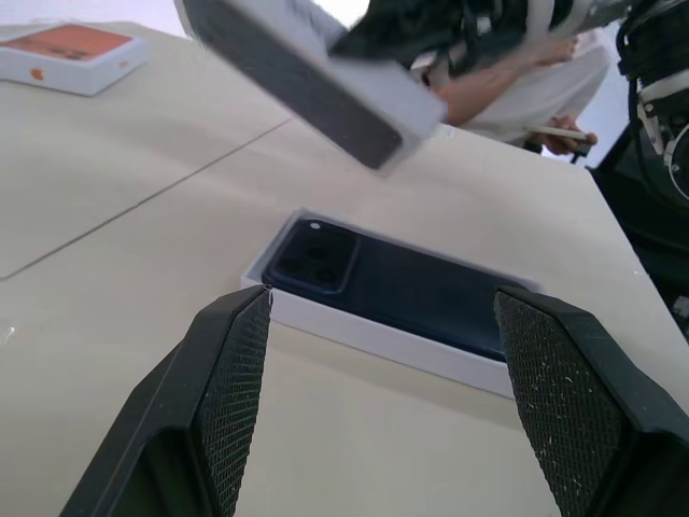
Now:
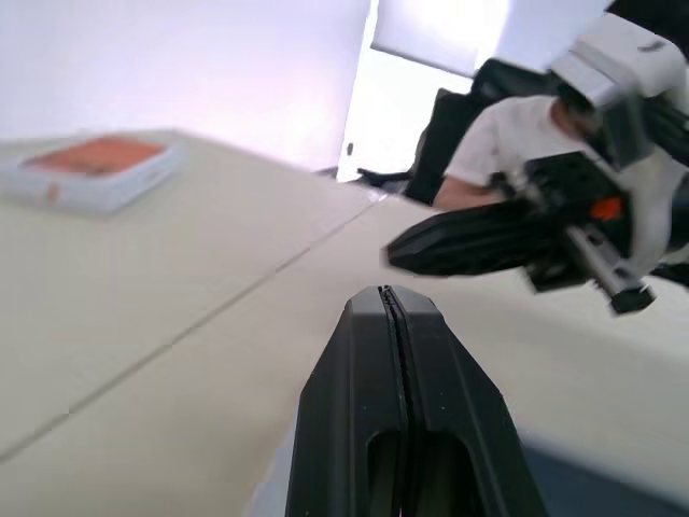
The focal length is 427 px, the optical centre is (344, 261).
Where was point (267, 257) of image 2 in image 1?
[239, 136]
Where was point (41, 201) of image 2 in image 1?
[29, 80]
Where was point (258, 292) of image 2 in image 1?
[234, 159]
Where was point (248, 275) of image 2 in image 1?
[224, 147]
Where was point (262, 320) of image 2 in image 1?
[239, 177]
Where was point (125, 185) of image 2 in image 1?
[103, 70]
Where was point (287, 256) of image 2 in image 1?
[256, 136]
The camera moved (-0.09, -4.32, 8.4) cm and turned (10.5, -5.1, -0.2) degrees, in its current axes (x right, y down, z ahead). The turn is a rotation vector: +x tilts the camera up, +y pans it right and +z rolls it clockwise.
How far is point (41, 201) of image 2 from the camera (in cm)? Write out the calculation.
In image 1: (29, 80)
Lens distortion: too large to triangulate
Depth by eye ≈ 35.2 cm
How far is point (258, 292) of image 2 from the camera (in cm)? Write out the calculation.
In image 1: (234, 159)
Lens distortion: small
Corrected for the turn = (234, 159) rotated by (-10.5, 5.1, 0.2) degrees = (276, 240)
Disparity in y = 240 - 292 = -52 px
Pixels from centre = 240 - 261 = -21 px
Depth = (focal length · move down - pixels from centre · move ahead) / disparity = (427 · (-4.32) - (-21) · 8.4) / (-52) = (-1844.64 - (-176.4)) / (-52) = -1668.24 / (-52) = 32.1 cm
